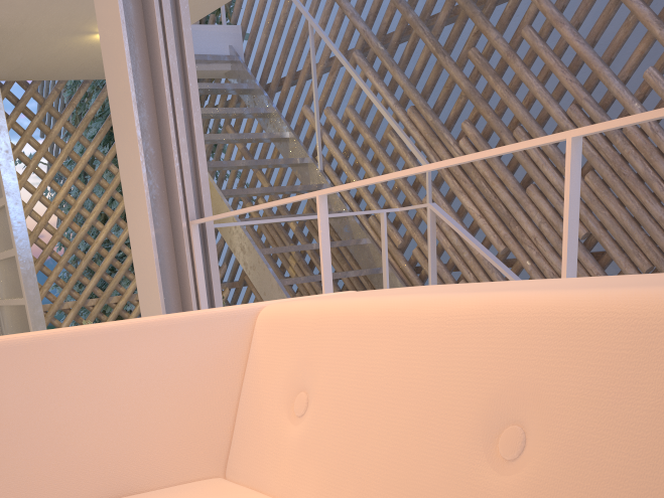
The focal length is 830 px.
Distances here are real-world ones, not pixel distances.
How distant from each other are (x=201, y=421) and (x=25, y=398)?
16 centimetres

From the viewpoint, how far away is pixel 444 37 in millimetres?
5886

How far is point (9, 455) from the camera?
2.18ft

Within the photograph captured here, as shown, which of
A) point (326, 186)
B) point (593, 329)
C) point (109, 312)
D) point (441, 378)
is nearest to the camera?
point (593, 329)

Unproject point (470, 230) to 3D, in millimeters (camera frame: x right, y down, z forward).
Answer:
(480, -47, 3228)

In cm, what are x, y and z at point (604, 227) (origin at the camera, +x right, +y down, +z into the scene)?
(80, -4, 276)

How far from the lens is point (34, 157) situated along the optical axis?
395cm

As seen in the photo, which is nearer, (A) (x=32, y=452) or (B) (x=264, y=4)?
(A) (x=32, y=452)

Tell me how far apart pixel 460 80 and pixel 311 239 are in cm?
105

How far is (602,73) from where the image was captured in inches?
109

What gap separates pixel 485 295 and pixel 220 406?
0.31 m

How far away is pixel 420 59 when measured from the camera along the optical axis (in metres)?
3.41

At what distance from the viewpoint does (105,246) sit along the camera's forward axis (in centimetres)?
545

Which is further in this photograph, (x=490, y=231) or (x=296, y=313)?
(x=490, y=231)

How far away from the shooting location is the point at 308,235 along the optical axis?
13.0ft

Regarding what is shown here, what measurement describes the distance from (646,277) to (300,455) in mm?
273

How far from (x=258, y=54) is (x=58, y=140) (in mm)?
932

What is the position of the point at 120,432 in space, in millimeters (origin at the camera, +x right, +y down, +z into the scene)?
(-182, 145, 714)

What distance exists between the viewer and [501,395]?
493 millimetres

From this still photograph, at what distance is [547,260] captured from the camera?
2.90 metres

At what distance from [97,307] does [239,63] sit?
1187 mm

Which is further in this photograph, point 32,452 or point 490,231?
point 490,231

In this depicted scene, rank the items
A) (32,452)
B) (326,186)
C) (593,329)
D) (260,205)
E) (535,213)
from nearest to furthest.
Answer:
(593,329)
(32,452)
(260,205)
(535,213)
(326,186)
